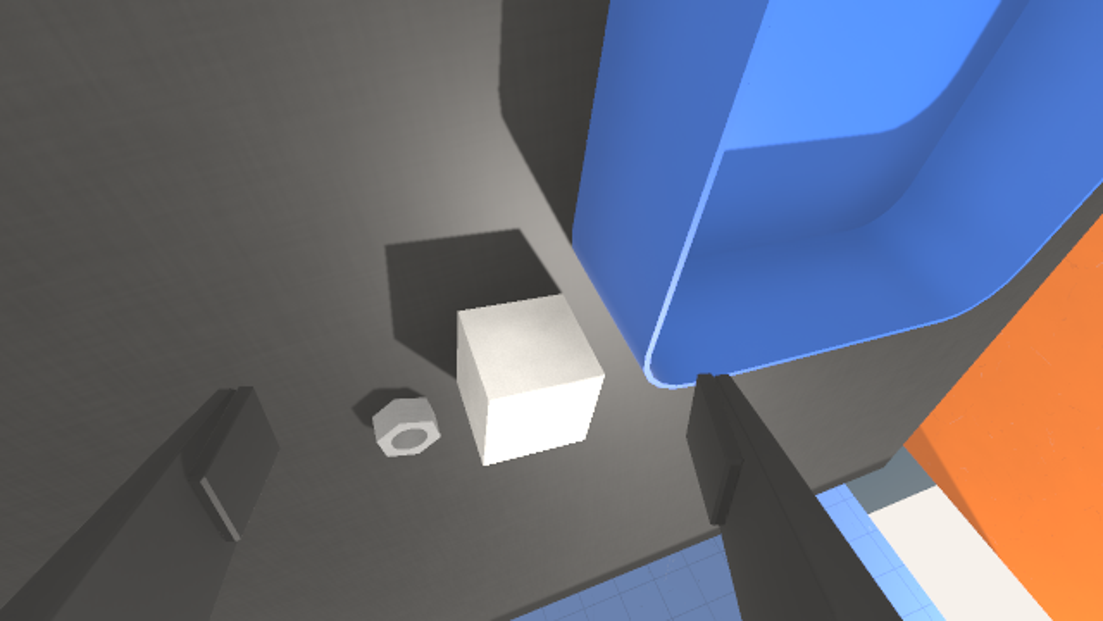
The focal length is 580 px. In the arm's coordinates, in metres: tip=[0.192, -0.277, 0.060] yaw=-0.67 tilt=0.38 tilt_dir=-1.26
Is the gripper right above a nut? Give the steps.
Nut: pixel (405, 418)
Spot straight below the gripper: (373, 87)
Error right in the image ≈ -0.021 m, ignoring height (the point only appears right of the landing spot because of the viewpoint)
Error up in the image ≈ -0.144 m
Image right, in the arm's axes = (cos(yaw), sin(yaw)) = (cos(-0.67), sin(-0.67)) = (0.784, -0.621)
Image up, in the arm's axes = (-sin(yaw), cos(yaw)) = (0.621, 0.784)
Move = error right × image right + error up × image up = -0.021 × (0.784, -0.621) + (-0.144) × (0.621, 0.784) = (-0.106, -0.100) m
Goal = tip + move = (0.192, -0.277) + (-0.106, -0.100) = (0.086, -0.377) m
Distance to move = √((-0.106)² + (-0.100)²) = 0.146 m
Lined up (within 0.02 m)? 0.146 ≥ 0.02, so no
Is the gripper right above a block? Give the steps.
Block: pixel (526, 376)
Spot straight below the gripper: (373, 87)
Error right in the image ≈ 0.028 m
Error up in the image ≈ -0.099 m
Image right, in the arm's axes = (cos(yaw), sin(yaw)) = (cos(-0.67), sin(-0.67)) = (0.784, -0.621)
Image up, in the arm's axes = (-sin(yaw), cos(yaw)) = (0.621, 0.784)
Move = error right × image right + error up × image up = 0.028 × (0.784, -0.621) + (-0.099) × (0.621, 0.784) = (-0.040, -0.095) m
Goal = tip + move = (0.192, -0.277) + (-0.040, -0.095) = (0.152, -0.372) m
Distance to move = √((-0.040)² + (-0.095)²) = 0.103 m
Lined up (within 0.02 m)? 0.103 ≥ 0.02, so no
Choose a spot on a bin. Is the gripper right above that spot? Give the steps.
Bin: pixel (826, 168)
Spot straight below the gripper: (373, 87)
Error right in the image ≈ 0.175 m
Error up in the image ≈ -0.068 m
Image right, in the arm's axes = (cos(yaw), sin(yaw)) = (cos(-0.67), sin(-0.67)) = (0.784, -0.621)
Image up, in the arm's axes = (-sin(yaw), cos(yaw)) = (0.621, 0.784)
Move = error right × image right + error up × image up = 0.175 × (0.784, -0.621) + (-0.068) × (0.621, 0.784) = (0.095, -0.162) m
Goal = tip + move = (0.192, -0.277) + (0.095, -0.162) = (0.287, -0.439) m
Distance to move = √(0.095² + (-0.162)²) = 0.188 m
Lined up (within 0.02 m)? 0.188 ≥ 0.02, so no
